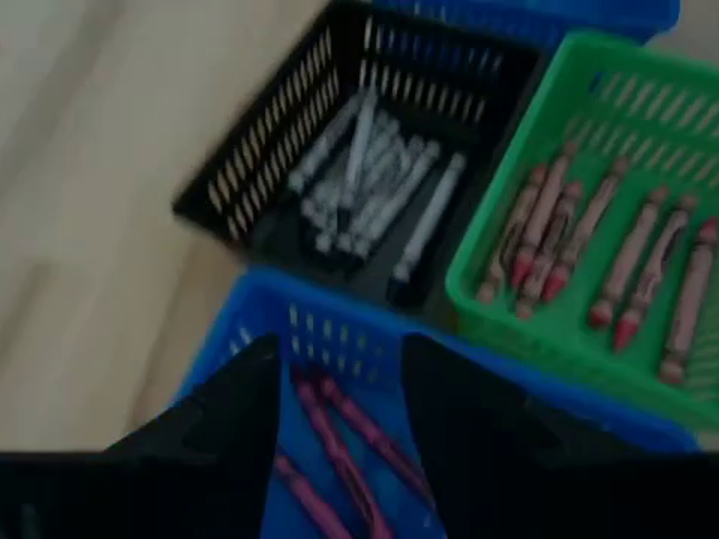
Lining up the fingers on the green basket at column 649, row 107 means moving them 0.150 meters to the right and 0.052 meters up.
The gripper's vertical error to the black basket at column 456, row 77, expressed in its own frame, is 0.066 meters up.
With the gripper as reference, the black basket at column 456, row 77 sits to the right.
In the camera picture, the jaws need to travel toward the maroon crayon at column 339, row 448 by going down.
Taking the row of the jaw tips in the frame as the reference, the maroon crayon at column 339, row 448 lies below it.
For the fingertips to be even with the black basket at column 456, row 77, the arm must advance 0.175 meters.
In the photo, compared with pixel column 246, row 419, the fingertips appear higher.
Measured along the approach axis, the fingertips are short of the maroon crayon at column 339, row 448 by 0.062 meters.
